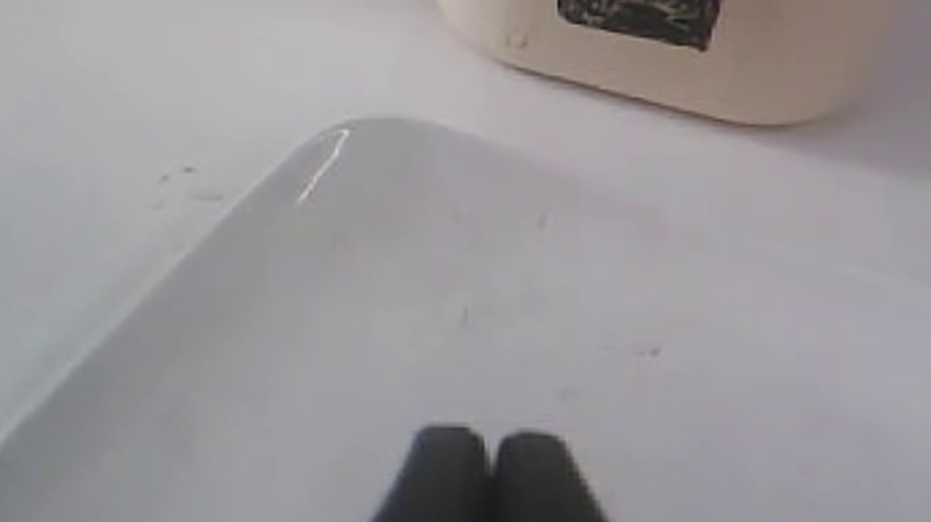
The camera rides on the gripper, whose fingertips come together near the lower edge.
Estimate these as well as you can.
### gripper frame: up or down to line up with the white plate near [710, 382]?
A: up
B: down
B

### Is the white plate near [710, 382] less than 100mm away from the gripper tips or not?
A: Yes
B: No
B

